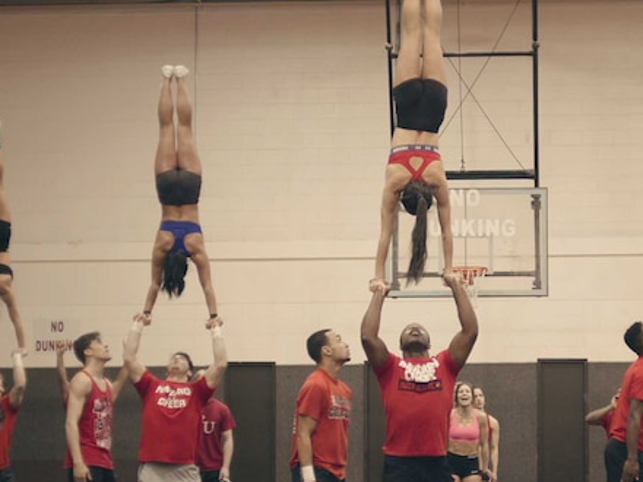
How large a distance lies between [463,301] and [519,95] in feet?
32.6

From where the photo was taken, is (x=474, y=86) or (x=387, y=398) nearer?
(x=387, y=398)

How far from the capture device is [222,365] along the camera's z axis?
9595mm

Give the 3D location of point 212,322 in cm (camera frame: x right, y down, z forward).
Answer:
(-81, 61, 956)

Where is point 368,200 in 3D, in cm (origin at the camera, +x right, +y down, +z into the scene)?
(65, -55, 1733)

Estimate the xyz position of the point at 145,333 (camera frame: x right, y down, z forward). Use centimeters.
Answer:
(-240, 128, 1750)

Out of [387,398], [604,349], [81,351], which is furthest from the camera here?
[604,349]

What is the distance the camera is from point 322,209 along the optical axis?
56.9 feet

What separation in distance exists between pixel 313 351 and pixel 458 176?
649cm

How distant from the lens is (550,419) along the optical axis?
16.7 metres

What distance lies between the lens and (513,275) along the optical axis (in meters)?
13.7

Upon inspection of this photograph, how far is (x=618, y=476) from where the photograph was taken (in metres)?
9.17

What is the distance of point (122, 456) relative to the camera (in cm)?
1723

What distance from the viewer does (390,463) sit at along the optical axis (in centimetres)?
767

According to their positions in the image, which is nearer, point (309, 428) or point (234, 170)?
point (309, 428)

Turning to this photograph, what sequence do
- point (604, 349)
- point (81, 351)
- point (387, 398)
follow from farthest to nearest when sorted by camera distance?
point (604, 349), point (81, 351), point (387, 398)

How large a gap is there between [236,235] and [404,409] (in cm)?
1003

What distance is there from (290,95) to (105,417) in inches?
329

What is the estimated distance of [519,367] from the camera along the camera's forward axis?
658 inches

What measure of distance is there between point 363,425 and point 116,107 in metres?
5.63

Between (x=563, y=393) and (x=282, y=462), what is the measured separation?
388 cm

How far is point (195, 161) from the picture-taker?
9801mm

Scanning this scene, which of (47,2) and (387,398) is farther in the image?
(47,2)
